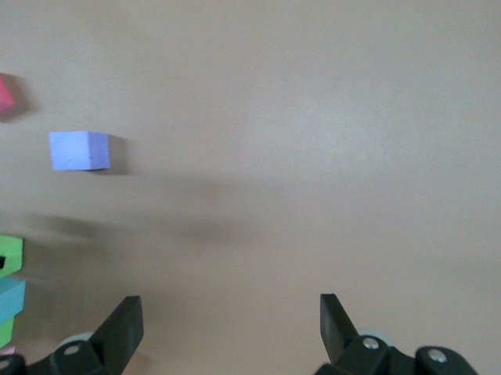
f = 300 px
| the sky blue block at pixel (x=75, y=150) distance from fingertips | 17 inches |
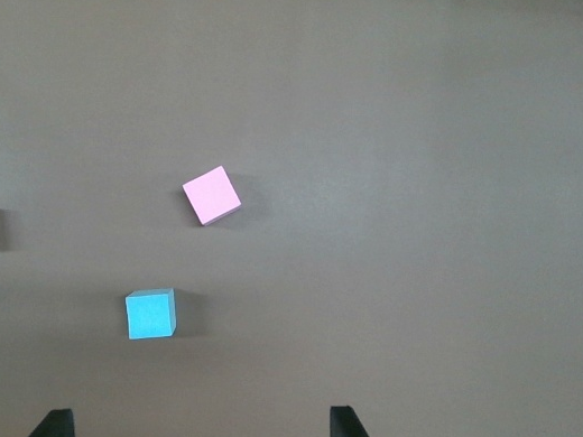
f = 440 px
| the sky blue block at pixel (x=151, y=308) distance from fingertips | 17 inches |
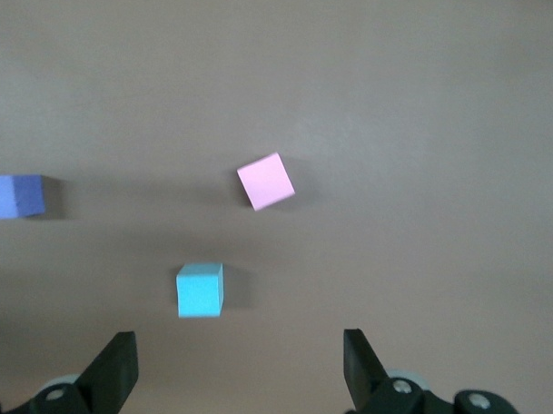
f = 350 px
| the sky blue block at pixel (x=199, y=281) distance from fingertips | 13 inches |
